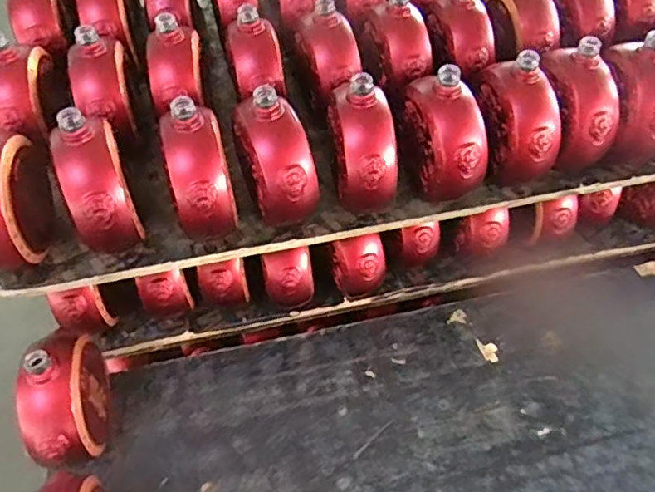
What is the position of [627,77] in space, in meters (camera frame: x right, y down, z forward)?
(0.336, -0.189, 0.645)

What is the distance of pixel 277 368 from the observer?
0.74m

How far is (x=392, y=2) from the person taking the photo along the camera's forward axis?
2.306 feet

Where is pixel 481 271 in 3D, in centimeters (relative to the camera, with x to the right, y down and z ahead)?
(23.3, 3.8, 88.2)

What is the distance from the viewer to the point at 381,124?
60.6 centimetres

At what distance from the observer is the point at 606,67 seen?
635 millimetres

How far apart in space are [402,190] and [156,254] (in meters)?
0.28

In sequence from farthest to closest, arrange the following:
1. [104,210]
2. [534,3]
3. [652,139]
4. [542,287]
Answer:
[542,287], [534,3], [652,139], [104,210]

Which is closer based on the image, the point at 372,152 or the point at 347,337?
the point at 372,152

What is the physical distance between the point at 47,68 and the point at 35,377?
377 millimetres

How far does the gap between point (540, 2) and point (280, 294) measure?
19.43 inches

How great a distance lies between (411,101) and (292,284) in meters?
0.26

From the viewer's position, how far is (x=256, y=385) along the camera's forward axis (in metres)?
0.72

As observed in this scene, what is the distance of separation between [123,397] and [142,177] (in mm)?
267

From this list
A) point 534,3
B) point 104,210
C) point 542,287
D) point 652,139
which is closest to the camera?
point 104,210

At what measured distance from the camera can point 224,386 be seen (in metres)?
0.72

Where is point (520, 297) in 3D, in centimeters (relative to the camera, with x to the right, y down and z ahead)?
(26.9, 7.1, 80.6)

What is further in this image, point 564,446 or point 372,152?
point 564,446

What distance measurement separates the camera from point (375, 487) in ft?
2.12

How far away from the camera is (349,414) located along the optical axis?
2.288 ft

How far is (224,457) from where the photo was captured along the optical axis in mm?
669

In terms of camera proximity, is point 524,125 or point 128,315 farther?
point 128,315

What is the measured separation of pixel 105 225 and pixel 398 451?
0.40 metres
